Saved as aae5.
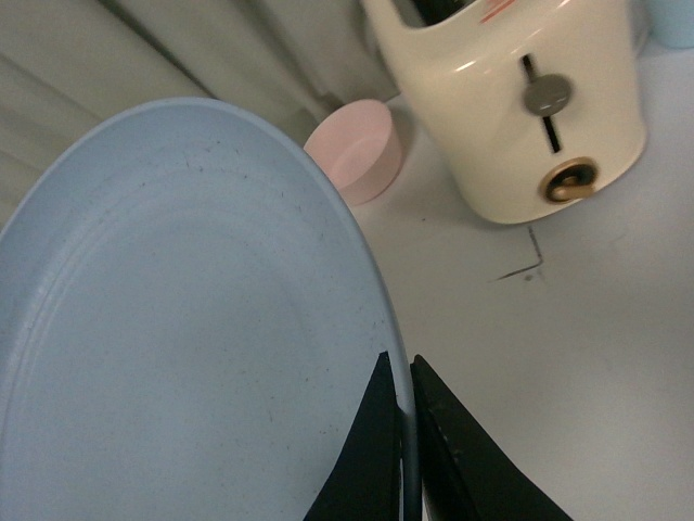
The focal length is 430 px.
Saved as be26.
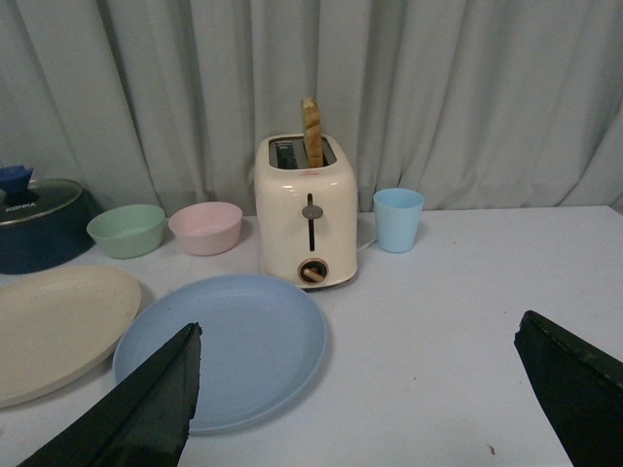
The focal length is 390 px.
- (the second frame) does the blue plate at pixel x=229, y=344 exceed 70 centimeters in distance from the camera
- No
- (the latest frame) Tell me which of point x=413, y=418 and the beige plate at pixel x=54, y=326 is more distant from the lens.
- The beige plate at pixel x=54, y=326
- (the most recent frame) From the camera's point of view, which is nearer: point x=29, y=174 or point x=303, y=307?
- Point x=303, y=307
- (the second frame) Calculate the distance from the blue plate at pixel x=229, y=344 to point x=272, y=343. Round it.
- Roughly 5 centimeters
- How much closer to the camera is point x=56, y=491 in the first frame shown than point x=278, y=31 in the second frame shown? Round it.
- 39 centimeters
